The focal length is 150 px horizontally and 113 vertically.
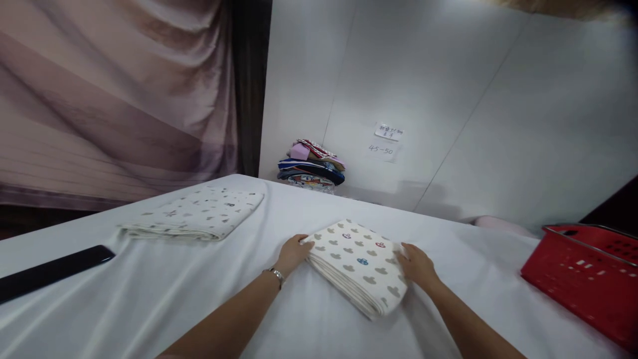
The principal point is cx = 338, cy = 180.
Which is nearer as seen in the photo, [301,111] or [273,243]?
[273,243]

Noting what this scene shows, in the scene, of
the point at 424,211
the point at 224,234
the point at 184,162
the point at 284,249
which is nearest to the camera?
the point at 284,249

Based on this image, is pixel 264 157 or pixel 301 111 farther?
pixel 264 157

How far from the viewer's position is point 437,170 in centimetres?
134.2

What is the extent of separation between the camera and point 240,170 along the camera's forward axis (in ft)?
5.471

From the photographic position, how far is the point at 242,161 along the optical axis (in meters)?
1.661

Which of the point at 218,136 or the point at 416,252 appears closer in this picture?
the point at 416,252

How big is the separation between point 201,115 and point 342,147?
3.369 ft

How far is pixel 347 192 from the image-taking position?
1.485 m

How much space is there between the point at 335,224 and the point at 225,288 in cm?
32.6

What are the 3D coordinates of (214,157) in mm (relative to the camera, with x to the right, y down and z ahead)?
(-1011, -246, 1263)

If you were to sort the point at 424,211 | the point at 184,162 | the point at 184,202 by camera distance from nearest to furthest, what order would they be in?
the point at 184,202, the point at 184,162, the point at 424,211

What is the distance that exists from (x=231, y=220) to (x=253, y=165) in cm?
131.0

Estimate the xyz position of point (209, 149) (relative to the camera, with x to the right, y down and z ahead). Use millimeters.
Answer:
(-1015, -317, 1222)

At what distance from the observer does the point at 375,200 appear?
1498mm

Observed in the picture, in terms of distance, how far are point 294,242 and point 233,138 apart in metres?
1.605

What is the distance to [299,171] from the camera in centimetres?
102.3

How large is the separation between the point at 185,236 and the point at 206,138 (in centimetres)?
115.7

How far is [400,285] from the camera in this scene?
354mm

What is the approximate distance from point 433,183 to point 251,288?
1530 mm

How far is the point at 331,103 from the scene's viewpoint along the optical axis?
1.128 meters

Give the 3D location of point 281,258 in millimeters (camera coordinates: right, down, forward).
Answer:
(-134, 244, 364)

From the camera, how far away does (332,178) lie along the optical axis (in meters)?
1.077
